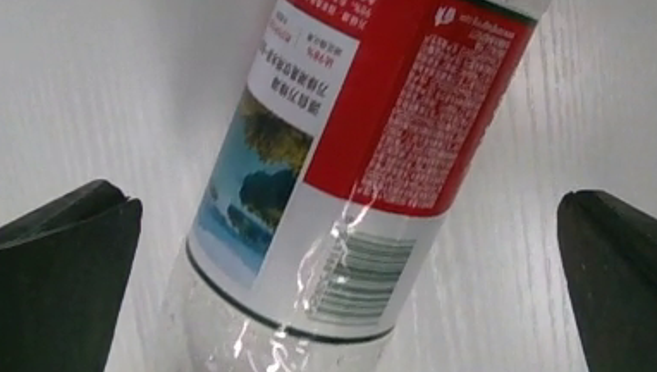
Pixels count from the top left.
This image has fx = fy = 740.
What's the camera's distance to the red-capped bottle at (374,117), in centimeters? About 16.7cm.
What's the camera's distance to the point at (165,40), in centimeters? About 22.8cm.
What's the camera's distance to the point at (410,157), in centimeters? About 17.2cm.
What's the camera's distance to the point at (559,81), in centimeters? About 23.0cm.
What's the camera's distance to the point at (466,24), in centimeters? About 16.2cm.
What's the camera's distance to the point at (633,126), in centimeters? About 23.4cm.
